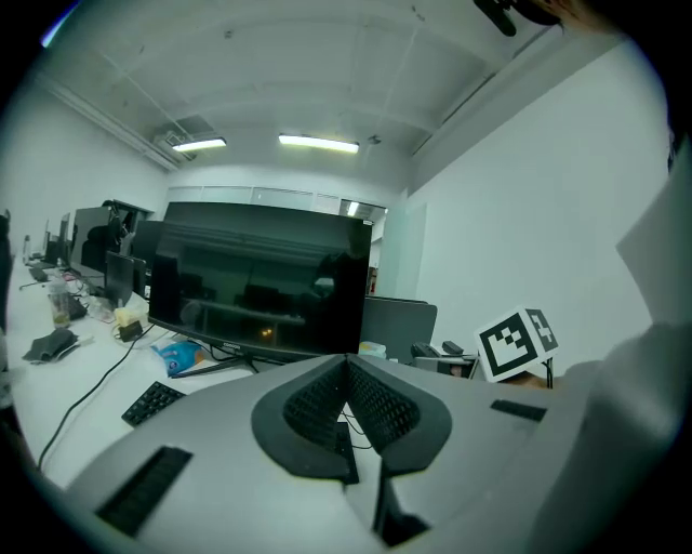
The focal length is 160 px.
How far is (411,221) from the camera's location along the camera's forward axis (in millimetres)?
2820

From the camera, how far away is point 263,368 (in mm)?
479

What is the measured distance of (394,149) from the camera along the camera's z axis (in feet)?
10.680

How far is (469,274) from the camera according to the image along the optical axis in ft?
4.881

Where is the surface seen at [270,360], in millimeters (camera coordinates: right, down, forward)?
(-278, 309, 529)

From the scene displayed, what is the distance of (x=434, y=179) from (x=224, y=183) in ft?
13.910

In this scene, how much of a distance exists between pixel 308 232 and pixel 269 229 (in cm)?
10.5

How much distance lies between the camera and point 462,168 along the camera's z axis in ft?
5.214

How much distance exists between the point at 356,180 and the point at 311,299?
3.583 meters

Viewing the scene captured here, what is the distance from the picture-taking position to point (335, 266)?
1.419ft

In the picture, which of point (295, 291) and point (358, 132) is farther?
point (358, 132)

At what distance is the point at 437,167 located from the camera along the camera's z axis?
2442mm

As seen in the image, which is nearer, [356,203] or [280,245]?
[280,245]

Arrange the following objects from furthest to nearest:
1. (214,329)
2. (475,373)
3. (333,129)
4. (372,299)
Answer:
(333,129), (372,299), (214,329), (475,373)

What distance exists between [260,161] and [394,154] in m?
3.088

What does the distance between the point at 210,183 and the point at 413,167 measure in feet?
15.821

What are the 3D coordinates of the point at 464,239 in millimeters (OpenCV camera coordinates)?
(1328, -419, 1592)

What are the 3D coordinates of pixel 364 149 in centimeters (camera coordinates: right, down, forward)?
(41.7, -292.2, 319.4)

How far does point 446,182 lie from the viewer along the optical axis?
6.274ft

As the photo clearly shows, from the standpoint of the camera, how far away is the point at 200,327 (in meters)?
0.351

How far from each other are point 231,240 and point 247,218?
7.4 centimetres

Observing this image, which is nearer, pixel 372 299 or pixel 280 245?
pixel 280 245

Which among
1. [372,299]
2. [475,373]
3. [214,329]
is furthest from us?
[372,299]
